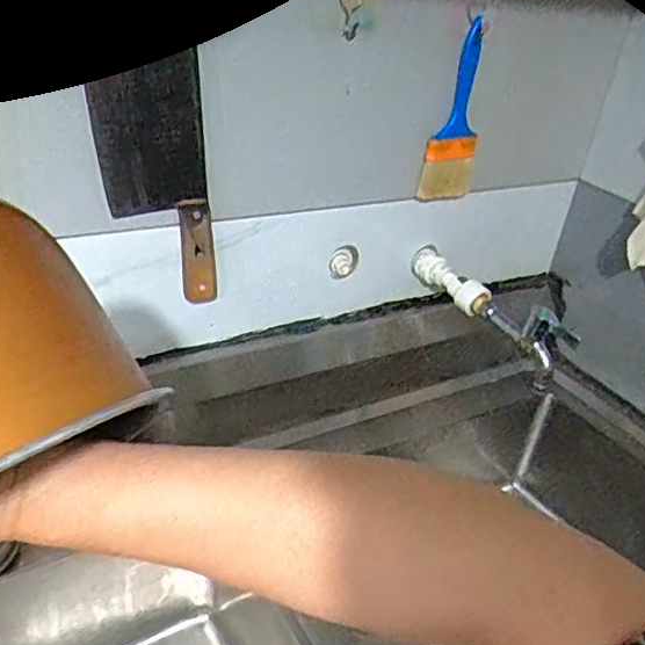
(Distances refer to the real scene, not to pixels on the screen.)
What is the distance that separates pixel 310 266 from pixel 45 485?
538 mm

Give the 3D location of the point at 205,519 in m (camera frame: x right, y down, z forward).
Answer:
(-0.052, 0.088, 0.296)

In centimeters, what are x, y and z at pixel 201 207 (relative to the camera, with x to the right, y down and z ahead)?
(-12.1, -11.5, 66.3)

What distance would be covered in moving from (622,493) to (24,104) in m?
0.992

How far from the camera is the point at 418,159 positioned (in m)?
0.806

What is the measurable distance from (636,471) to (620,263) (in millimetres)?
330

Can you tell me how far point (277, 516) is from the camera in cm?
28.5

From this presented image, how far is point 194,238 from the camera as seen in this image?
0.676m

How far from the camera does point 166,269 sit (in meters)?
0.720

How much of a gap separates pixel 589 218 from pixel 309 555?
0.792 m

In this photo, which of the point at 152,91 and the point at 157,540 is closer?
the point at 157,540

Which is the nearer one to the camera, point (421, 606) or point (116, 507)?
point (421, 606)

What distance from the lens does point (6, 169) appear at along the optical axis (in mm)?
574

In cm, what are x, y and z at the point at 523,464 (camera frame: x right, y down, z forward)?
(33.0, 23.3, 108.7)

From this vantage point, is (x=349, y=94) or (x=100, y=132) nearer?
(x=100, y=132)

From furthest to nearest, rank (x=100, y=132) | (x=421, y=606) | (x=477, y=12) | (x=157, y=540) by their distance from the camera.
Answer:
1. (x=477, y=12)
2. (x=100, y=132)
3. (x=157, y=540)
4. (x=421, y=606)

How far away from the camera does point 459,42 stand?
0.746 metres

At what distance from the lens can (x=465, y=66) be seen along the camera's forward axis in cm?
77.2

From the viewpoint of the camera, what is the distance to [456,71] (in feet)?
2.530

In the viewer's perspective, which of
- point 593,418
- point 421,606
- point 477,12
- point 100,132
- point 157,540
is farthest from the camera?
point 593,418

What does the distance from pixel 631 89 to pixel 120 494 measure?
0.845 metres

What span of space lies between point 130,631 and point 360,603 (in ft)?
1.944

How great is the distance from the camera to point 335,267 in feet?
2.741
